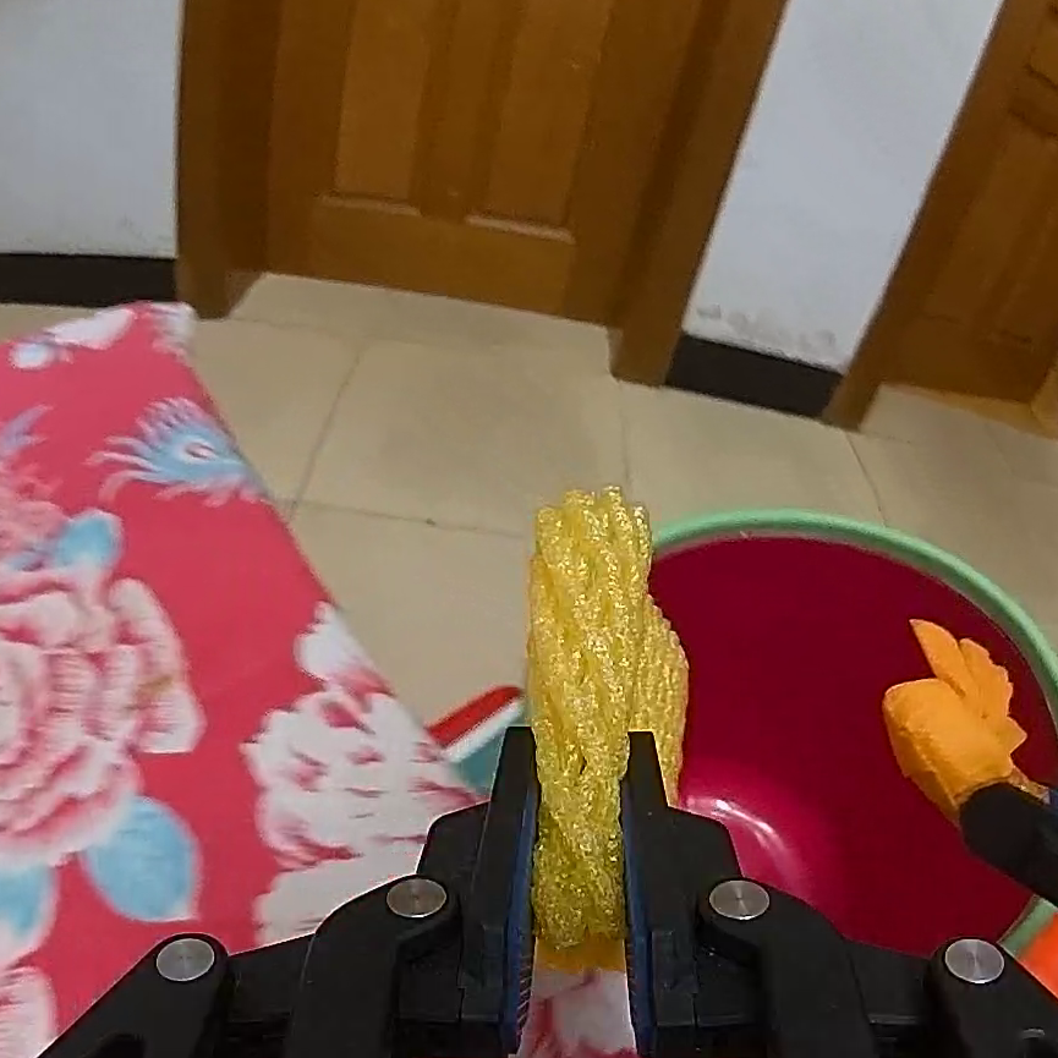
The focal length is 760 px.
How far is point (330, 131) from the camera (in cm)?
126.0
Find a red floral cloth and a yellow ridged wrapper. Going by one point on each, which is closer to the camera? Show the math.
Red floral cloth: pixel (158, 736), depth ≈ 19.5 cm
Yellow ridged wrapper: pixel (606, 659), depth ≈ 12.2 cm
Comparison: 12.2 < 19.5
Answer: yellow ridged wrapper
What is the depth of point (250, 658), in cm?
22.3
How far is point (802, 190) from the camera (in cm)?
116.8
